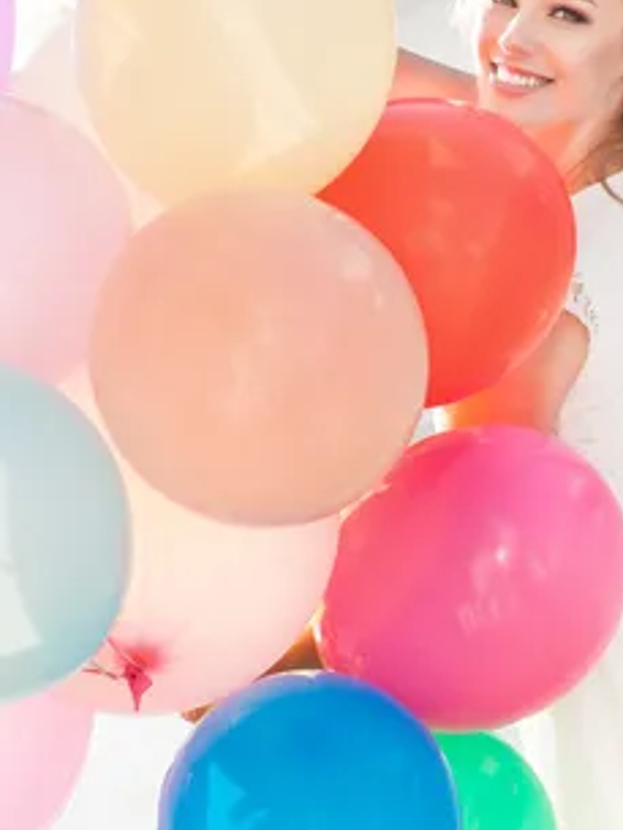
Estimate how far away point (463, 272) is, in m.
2.66
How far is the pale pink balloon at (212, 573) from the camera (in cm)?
261.9
